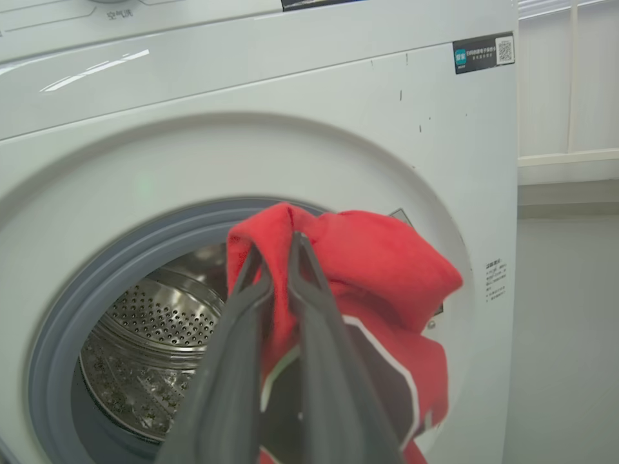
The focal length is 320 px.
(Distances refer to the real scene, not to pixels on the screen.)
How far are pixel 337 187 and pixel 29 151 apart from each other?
211 millimetres

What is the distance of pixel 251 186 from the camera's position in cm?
24.1

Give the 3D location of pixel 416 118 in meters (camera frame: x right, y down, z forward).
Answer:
(0.085, -0.092, 0.259)

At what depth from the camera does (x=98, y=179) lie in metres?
0.201

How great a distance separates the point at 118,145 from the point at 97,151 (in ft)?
0.043

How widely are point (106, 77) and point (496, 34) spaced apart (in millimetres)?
303

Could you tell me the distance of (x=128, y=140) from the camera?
0.193 meters

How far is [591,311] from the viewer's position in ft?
3.102

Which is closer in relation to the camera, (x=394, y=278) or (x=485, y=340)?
(x=394, y=278)

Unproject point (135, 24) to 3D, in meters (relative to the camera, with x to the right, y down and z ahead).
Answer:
(-0.104, -0.124, 0.176)

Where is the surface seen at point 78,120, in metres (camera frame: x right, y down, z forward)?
(-0.137, -0.067, 0.176)

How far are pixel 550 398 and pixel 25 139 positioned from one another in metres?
0.998

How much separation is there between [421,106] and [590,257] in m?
1.319

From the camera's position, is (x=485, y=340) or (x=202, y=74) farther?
(x=485, y=340)

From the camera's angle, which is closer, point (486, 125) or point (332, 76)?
point (332, 76)

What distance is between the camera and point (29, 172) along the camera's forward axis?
0.569 feet

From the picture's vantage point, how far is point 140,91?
184mm

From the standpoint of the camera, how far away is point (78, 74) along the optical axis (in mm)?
171

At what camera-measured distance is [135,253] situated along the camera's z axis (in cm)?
22.3

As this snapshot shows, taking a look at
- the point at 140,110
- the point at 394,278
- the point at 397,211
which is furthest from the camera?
the point at 397,211

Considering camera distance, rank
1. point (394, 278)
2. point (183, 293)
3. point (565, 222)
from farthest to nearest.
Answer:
point (565, 222), point (183, 293), point (394, 278)

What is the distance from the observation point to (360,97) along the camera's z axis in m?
0.237

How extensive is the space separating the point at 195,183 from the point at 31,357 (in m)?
0.179
